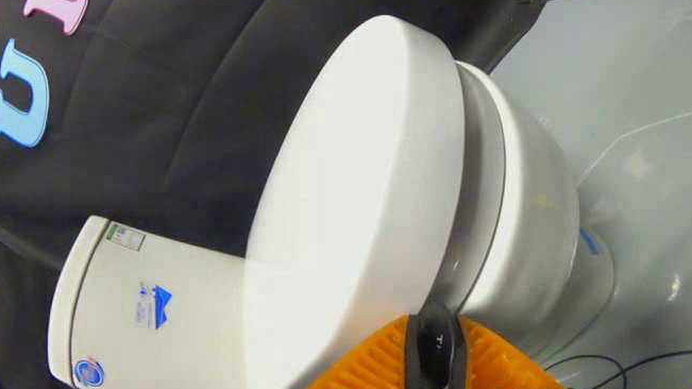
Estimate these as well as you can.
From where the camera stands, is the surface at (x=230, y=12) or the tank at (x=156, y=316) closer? The tank at (x=156, y=316)
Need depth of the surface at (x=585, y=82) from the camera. 46.0 centimeters
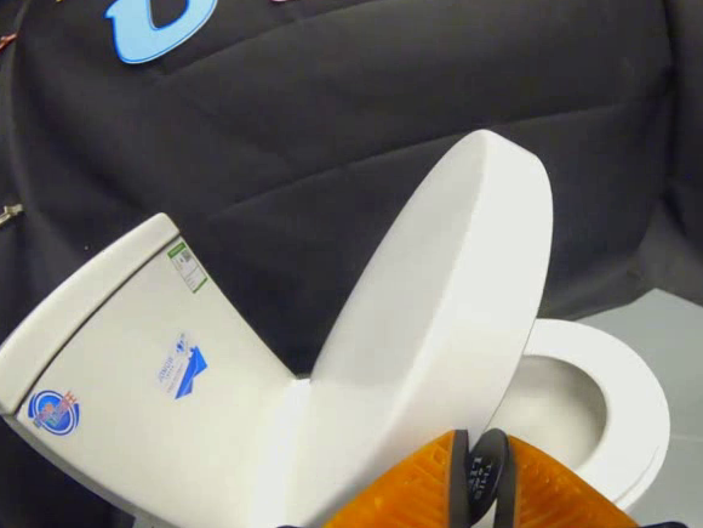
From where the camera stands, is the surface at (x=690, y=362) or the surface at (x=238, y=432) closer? The surface at (x=238, y=432)
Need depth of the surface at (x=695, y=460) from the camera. 36.8 centimeters
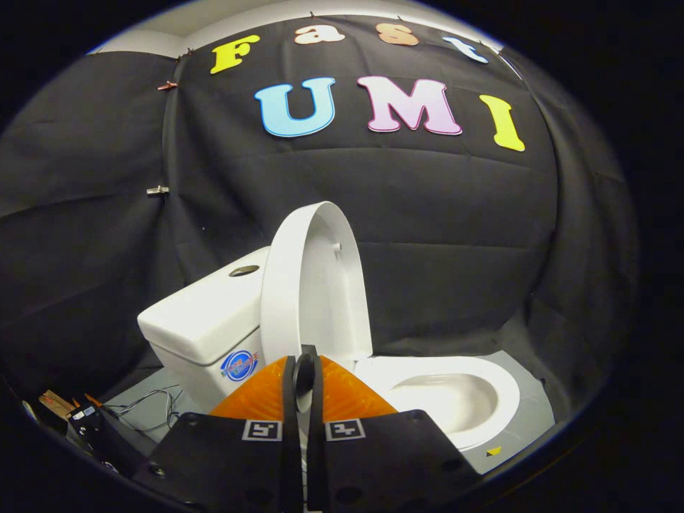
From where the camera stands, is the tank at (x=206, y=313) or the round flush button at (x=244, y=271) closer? The tank
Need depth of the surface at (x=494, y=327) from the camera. 92.9 centimeters
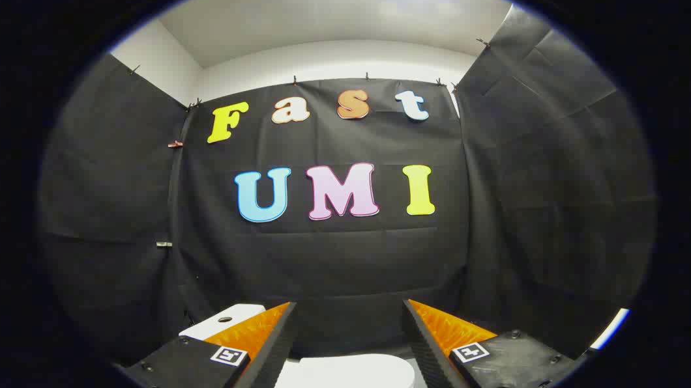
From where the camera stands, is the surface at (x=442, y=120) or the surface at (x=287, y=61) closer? The surface at (x=442, y=120)
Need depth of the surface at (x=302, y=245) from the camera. 98.1 centimeters
